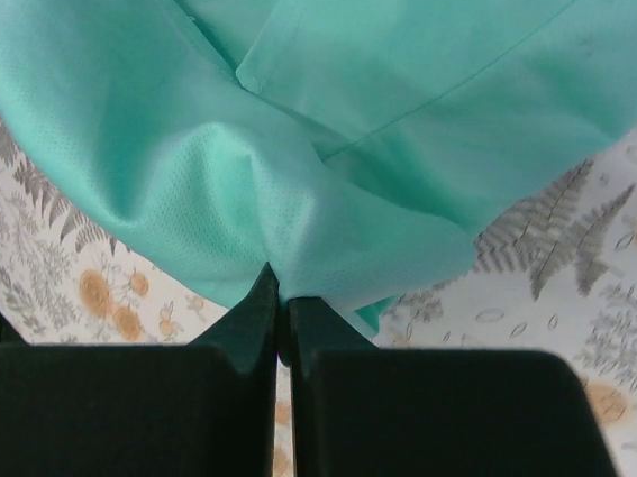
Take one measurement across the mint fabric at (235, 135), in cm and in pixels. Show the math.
Physical span ≈ 22.9 cm
Endpoints: (14, 135), (621, 135)
Span in pixels = 621 − 14 = 607 px
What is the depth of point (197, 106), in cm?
18.3
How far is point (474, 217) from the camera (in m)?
0.194
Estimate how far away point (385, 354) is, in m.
0.033
